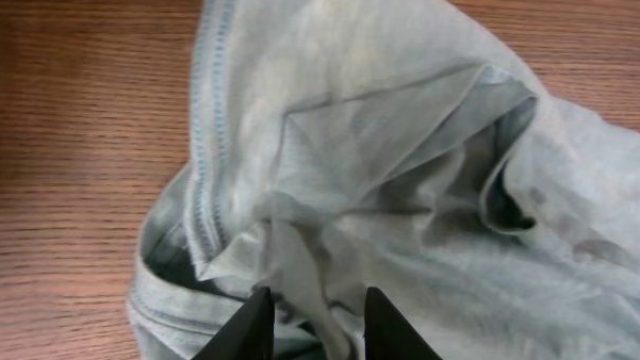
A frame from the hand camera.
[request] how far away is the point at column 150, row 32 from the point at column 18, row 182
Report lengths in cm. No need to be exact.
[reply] About 7cm.
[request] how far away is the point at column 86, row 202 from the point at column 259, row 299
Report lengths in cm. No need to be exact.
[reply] About 8cm.
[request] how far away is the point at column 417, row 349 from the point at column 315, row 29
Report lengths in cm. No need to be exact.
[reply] About 11cm.
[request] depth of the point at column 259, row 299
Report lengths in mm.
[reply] About 83mm.
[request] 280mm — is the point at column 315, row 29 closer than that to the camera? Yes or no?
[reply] Yes.
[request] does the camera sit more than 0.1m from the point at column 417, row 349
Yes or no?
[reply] No.
